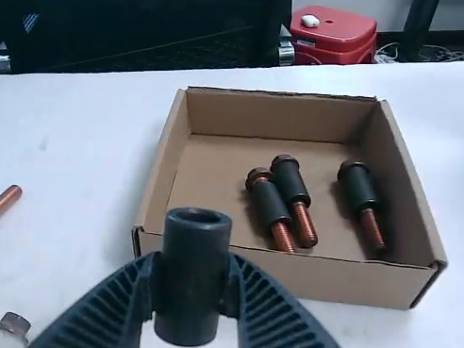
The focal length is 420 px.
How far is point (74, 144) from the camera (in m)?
0.347
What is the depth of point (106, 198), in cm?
29.8
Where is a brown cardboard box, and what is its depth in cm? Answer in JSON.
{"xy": [294, 277], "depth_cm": 22.4}
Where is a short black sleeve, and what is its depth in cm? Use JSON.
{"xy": [192, 290], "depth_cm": 12.1}
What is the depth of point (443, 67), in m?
0.447
